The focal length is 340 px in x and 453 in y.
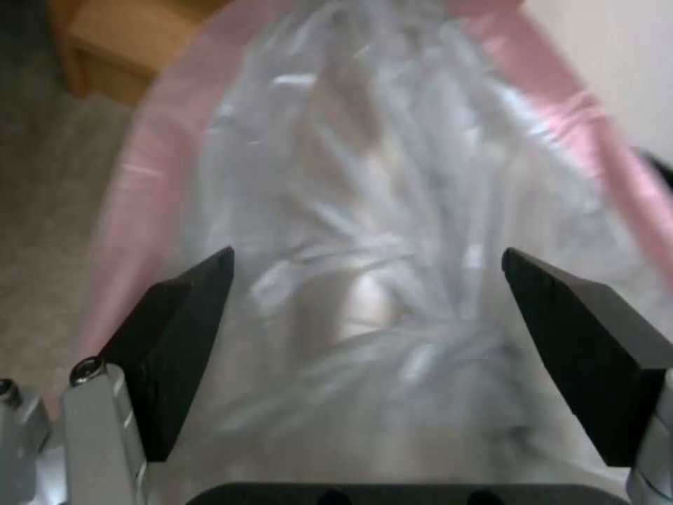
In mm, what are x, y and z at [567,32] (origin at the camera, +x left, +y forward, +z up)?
(-421, 621, 300)

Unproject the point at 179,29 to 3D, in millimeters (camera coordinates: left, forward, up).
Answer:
(182, 393, 192)

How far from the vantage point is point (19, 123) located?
34.9 centimetres

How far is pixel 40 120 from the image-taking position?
1.171 ft

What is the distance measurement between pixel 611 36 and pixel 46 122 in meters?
0.868

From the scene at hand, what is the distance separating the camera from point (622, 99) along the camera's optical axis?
2.293 ft

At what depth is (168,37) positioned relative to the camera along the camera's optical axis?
38.4 centimetres

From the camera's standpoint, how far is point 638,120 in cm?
72.8

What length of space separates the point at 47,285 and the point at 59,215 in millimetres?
54

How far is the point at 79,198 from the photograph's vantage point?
35.1 cm

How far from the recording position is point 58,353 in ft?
1.008

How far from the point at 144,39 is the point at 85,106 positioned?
89mm

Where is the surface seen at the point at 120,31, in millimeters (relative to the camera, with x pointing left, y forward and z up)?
(229, 361, 175)

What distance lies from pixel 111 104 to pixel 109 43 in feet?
0.192

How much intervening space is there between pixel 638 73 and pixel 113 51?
87.9cm

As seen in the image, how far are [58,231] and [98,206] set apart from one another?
0.039 m

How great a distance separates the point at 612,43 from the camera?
2.056 ft

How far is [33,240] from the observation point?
0.329 meters
